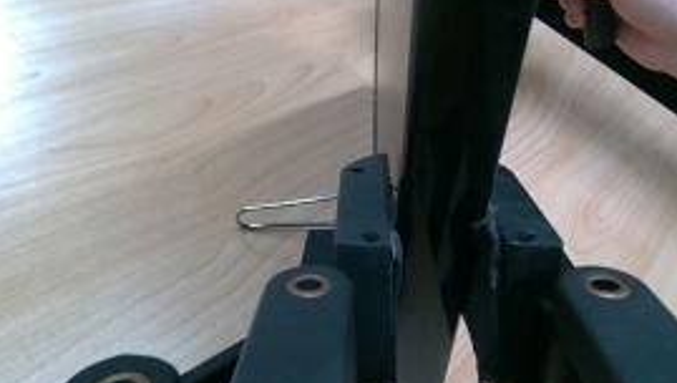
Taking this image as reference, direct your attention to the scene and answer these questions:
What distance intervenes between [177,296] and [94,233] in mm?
50

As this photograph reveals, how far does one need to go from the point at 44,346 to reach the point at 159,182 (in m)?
0.099

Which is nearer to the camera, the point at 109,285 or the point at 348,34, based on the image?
the point at 109,285

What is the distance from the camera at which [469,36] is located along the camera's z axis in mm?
67

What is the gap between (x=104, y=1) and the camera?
381 mm

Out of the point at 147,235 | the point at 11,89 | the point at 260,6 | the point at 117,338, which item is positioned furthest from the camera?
the point at 260,6

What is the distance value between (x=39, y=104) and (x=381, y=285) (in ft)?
0.928

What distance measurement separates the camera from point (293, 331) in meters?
0.066

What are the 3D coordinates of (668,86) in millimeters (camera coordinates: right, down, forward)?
(367, -116, 587)

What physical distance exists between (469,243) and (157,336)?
18.3 cm

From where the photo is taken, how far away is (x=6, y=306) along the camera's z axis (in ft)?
0.733

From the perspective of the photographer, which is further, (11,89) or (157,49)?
(157,49)

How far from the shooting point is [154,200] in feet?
0.916

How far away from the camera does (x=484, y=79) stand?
7.0 cm

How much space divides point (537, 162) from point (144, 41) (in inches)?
11.35

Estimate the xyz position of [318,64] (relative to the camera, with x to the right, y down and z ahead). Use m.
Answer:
(-0.014, -0.094, 0.406)

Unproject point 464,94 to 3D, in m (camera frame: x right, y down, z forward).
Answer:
(0.017, -0.013, 0.072)

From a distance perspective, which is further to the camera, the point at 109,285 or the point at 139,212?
the point at 139,212

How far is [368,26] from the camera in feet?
1.539

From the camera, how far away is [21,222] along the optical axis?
0.250 m

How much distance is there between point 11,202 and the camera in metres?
0.255

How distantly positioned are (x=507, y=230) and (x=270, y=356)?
0.130ft

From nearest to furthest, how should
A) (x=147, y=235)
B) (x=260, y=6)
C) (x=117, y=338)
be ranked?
(x=117, y=338)
(x=147, y=235)
(x=260, y=6)
